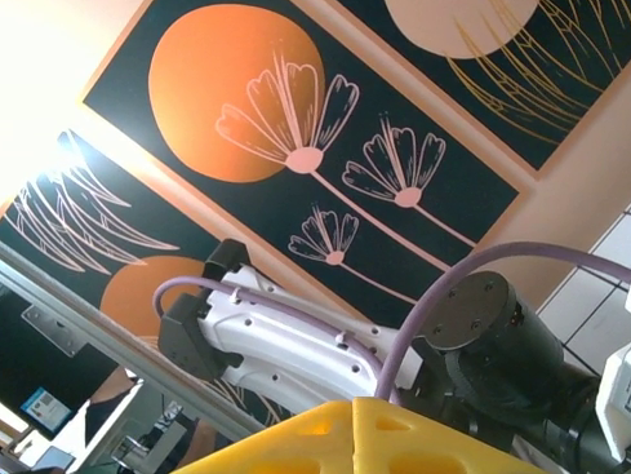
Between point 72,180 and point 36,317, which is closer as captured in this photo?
point 72,180

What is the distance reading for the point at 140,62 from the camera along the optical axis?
2.494 ft

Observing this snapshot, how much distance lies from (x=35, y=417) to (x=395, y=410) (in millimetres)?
944

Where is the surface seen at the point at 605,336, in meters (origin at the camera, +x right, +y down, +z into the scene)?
(0.342, 0.117, 0.578)

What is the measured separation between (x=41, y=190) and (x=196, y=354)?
0.516 meters

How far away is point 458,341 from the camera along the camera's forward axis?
0.273m

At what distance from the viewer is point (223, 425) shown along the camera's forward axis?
78.5 cm

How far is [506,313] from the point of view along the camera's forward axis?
0.874 ft

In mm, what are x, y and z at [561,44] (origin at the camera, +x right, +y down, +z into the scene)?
(372, -290, 747)

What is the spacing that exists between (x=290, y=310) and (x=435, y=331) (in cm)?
13.2

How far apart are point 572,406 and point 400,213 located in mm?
538

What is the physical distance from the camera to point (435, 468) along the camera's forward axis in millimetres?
71

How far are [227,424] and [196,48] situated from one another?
56.4cm

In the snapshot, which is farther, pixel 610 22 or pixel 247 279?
pixel 610 22

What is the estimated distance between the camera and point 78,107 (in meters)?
0.773

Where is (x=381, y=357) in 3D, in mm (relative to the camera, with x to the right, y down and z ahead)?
(48, 88, 371)

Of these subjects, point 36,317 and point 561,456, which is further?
point 36,317

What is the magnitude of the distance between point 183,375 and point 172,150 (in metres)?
0.349

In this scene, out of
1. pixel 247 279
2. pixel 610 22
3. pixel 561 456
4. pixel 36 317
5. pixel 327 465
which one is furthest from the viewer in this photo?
pixel 36 317

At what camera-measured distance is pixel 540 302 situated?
2.470ft

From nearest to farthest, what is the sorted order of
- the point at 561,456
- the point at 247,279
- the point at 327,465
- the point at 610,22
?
the point at 327,465 < the point at 561,456 < the point at 247,279 < the point at 610,22

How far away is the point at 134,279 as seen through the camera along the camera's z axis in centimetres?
81.9

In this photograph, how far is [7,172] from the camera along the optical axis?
0.792 m
